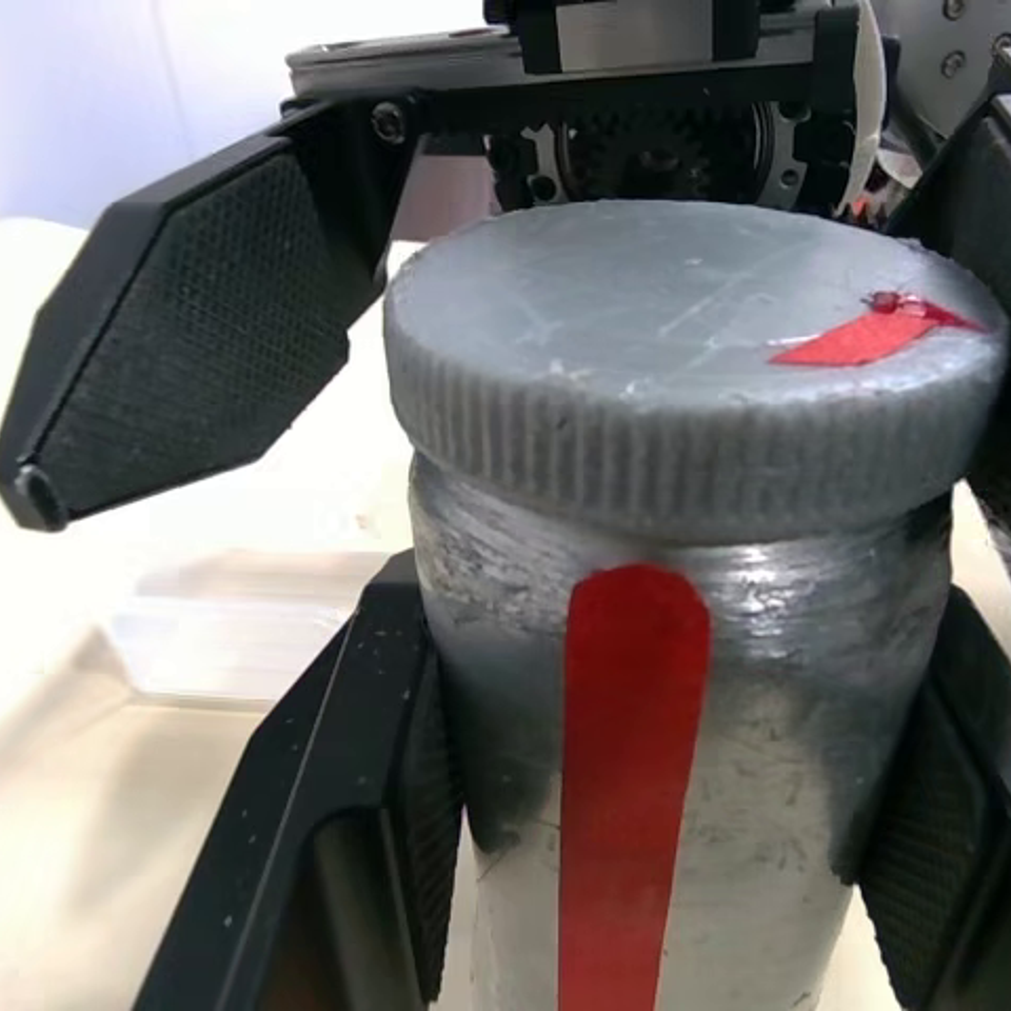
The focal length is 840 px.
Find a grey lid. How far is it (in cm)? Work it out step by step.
Location: (580, 348)
Edge pixels: (390, 371), (1001, 371)
Apparent span = 1001 - 390 = 611 px
Real span ≈ 4.3 cm
Depth = focal length * real span / apparent span = 840 * 4.3 / 611 = 5.9 cm
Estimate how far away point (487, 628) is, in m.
0.062
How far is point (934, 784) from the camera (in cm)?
6.5
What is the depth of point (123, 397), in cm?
6.5
